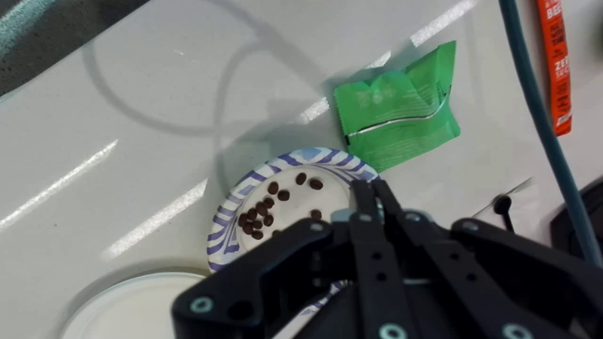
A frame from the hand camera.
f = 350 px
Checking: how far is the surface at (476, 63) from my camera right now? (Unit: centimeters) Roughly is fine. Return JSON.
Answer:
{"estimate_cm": 29}
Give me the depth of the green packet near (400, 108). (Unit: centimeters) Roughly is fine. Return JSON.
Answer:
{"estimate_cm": 26}
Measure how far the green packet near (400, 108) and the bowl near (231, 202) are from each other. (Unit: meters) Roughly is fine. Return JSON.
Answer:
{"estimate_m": 0.14}
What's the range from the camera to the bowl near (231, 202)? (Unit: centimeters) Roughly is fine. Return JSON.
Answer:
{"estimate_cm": 24}
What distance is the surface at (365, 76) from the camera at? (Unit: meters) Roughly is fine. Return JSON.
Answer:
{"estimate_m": 0.27}
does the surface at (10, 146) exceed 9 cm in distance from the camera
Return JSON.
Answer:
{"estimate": true}
